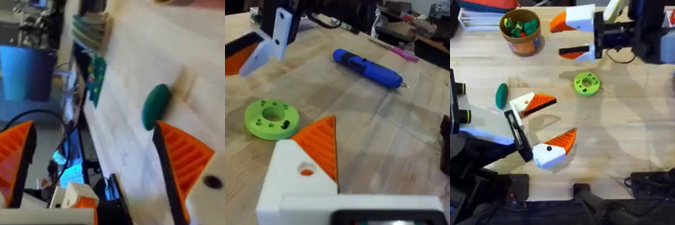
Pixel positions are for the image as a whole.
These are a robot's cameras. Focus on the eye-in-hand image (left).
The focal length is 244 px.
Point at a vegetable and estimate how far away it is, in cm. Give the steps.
Location: (156, 106)
Endpoints: (145, 128), (164, 84)
Apparent size = √((164 − 145)² + (128 − 84)²) = 48 px
Real size ≈ 8.4 cm
Depth = focal length × real size / apparent size = 244 × 8.4 / 48 = 42.7 cm
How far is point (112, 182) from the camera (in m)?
0.623
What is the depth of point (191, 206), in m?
0.137
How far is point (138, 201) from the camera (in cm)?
49.7
